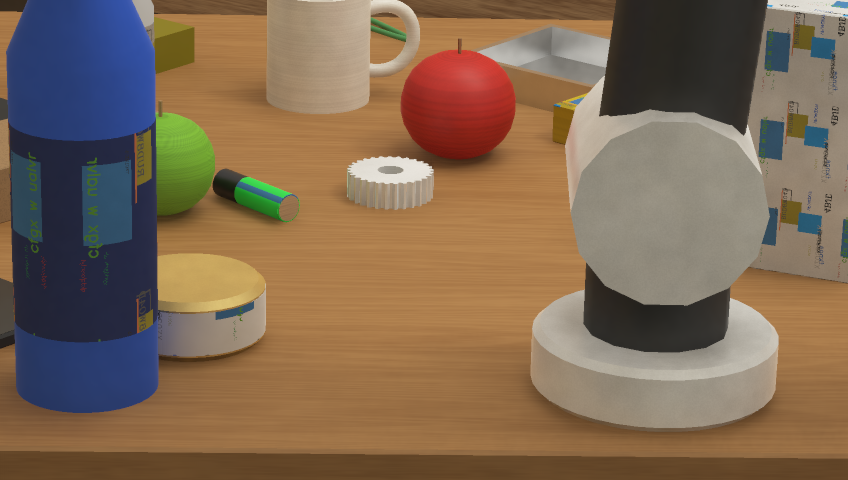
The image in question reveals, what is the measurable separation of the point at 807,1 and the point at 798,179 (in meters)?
0.106

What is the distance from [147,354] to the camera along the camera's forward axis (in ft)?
4.792

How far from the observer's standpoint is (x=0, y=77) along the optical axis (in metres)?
2.010

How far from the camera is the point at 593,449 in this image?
4.662ft

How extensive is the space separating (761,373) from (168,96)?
65.5cm

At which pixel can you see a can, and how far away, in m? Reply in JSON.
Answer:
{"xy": [208, 307], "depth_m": 1.506}

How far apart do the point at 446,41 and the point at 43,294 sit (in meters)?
0.750

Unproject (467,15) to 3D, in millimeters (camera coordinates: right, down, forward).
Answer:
(80, -412, 5077)

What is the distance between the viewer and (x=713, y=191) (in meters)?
1.406

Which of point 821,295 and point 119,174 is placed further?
point 821,295

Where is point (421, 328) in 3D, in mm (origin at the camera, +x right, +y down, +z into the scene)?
(-1, 50, 1572)

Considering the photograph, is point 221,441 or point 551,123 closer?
point 221,441

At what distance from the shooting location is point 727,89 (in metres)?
1.411

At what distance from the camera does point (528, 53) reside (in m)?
2.064

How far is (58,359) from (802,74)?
47.9cm

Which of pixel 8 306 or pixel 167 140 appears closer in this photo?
pixel 8 306

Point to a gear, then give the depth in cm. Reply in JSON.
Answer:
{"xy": [390, 182], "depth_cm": 175.7}

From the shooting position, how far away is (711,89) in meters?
1.406

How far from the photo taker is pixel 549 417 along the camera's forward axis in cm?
145.8
